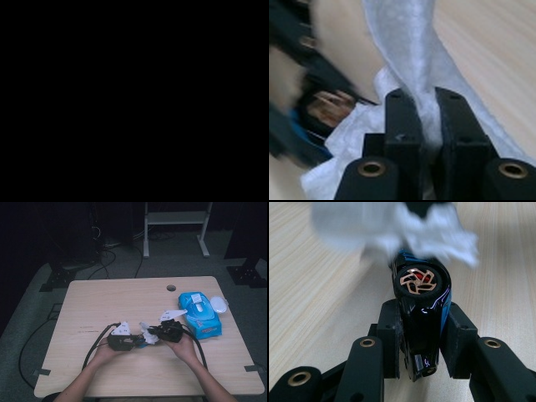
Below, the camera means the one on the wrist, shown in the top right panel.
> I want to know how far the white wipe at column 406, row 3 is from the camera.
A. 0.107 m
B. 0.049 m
A
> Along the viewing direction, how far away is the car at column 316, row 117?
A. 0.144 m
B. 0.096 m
A
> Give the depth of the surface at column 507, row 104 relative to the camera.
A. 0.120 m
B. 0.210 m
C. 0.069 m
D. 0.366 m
B
